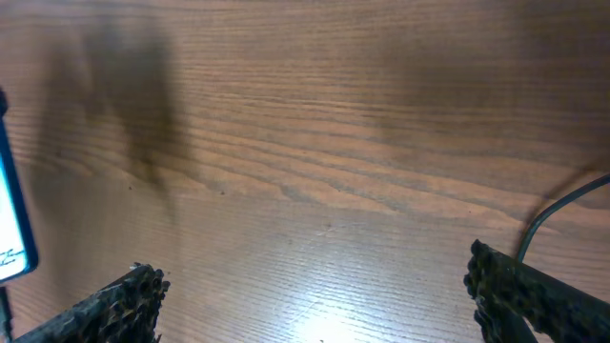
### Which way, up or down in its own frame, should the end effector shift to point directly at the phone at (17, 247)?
down

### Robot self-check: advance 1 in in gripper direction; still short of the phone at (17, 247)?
yes

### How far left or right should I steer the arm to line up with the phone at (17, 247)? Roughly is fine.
left: 18 cm

